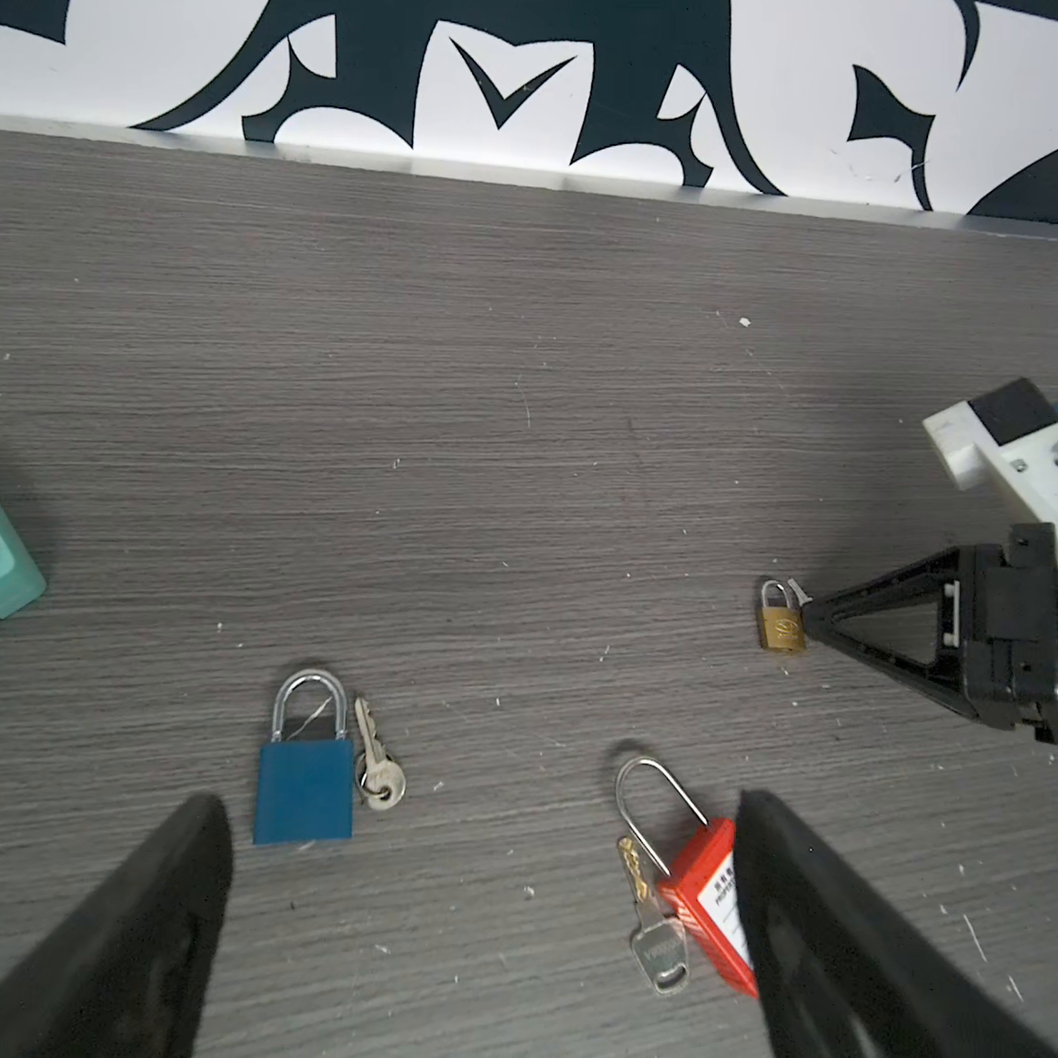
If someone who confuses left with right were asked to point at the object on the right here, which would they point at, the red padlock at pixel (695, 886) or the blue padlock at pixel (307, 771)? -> The blue padlock
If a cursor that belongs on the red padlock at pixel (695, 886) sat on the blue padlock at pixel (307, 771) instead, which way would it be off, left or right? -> Left
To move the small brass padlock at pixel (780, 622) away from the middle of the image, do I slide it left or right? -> Right
